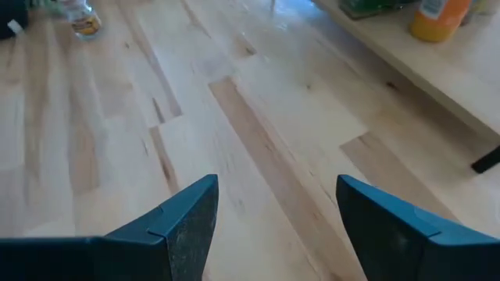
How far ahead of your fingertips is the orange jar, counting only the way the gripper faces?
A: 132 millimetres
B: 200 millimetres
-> B
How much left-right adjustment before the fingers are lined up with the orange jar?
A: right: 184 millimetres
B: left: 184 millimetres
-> A
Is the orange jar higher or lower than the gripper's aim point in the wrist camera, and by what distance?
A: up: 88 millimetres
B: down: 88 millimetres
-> A
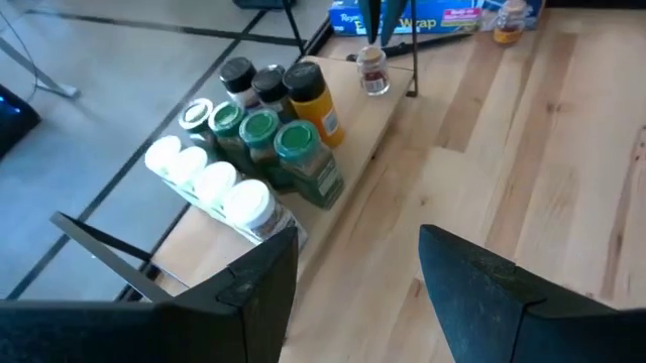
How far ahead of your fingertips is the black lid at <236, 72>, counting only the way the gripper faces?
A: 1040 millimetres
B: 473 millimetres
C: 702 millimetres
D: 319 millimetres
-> D
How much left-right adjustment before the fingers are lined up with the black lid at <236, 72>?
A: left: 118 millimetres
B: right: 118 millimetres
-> A
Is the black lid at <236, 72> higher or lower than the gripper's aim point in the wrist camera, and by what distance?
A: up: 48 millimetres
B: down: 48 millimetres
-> A
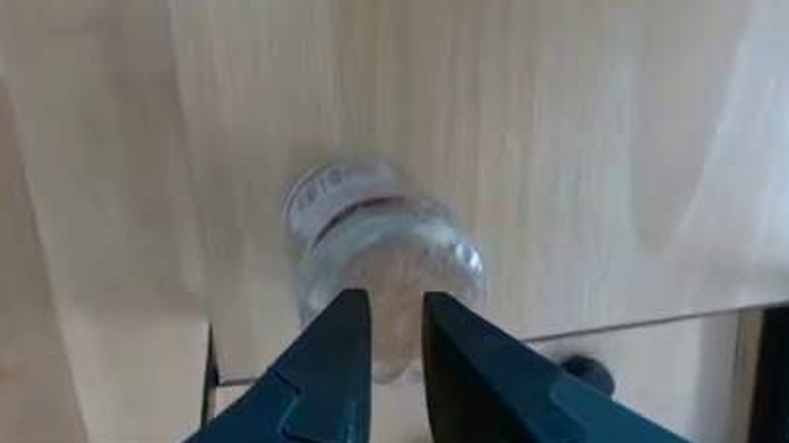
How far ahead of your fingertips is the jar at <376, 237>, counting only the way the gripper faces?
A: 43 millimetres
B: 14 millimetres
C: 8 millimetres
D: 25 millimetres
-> D
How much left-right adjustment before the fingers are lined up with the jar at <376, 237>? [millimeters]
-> Left: 3 millimetres.
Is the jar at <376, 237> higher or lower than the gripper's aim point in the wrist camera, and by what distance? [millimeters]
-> Up: 4 millimetres.
